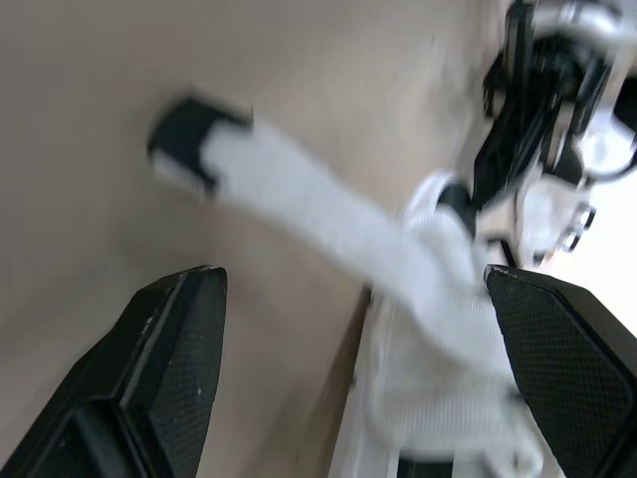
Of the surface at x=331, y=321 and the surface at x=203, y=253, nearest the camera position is the surface at x=203, y=253.
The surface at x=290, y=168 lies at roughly 9.9 centimeters from the camera.
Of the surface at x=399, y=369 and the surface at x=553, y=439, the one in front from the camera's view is the surface at x=553, y=439.
